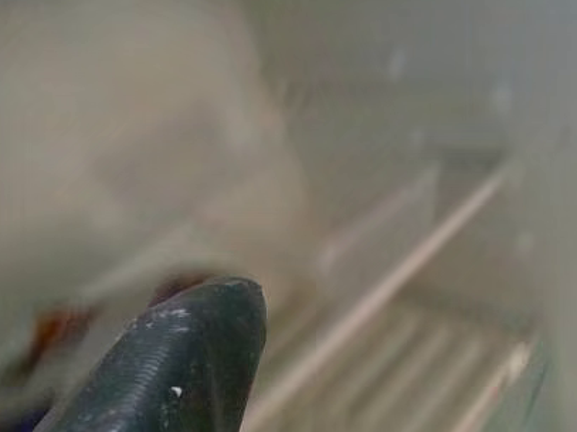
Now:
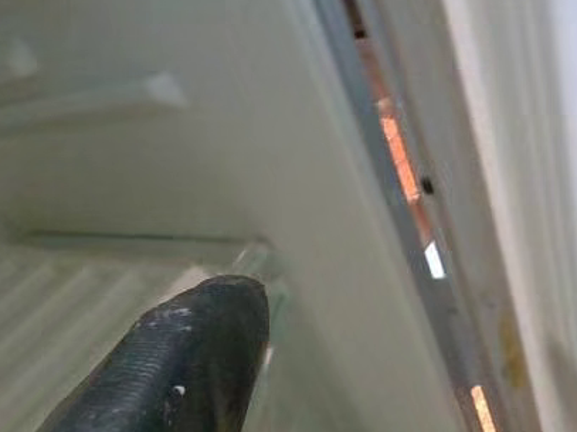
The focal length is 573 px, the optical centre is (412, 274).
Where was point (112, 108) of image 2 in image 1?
[475, 248]
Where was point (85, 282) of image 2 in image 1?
[433, 341]
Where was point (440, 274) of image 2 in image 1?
out of view
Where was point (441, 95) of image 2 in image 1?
out of view
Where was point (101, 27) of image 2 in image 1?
[495, 215]
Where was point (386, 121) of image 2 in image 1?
out of view
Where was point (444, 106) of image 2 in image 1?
out of view
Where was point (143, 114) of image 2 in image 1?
[494, 256]
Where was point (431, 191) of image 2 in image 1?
out of view
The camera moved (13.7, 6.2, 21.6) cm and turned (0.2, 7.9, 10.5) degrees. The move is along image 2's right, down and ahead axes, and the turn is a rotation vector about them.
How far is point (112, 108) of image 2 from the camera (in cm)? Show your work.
In image 1: (475, 248)
Lens distortion: small
Corrected for the turn = (475, 248) rotated by (-0.2, -7.9, -10.5) degrees = (391, 246)
Parallax in x = 391 - 112 = 279 px
Pixels from centre = 391 - 412 = -21 px
Depth = (focal length × move right - pixels from centre × move ahead) / parallax = (573 × 13.7 - (-21) × 21.6) / 279 = (7850.1 - (-453.6)) / 279 = 8303.7 / 279 = 29.8 cm
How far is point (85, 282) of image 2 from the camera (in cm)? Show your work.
In image 1: (433, 341)
Lens distortion: small
Corrected for the turn = (433, 341) rotated by (-0.2, -7.9, -10.5) degrees = (366, 346)
Parallax in x = 366 - 85 = 281 px
Pixels from centre = 366 - 412 = -46 px
Depth = (focal length × move right - pixels from centre × move ahead) / parallax = (573 × 13.7 - (-46) × 21.6) / 281 = (7850.1 - (-993.6)) / 281 = 8843.7 / 281 = 31.5 cm
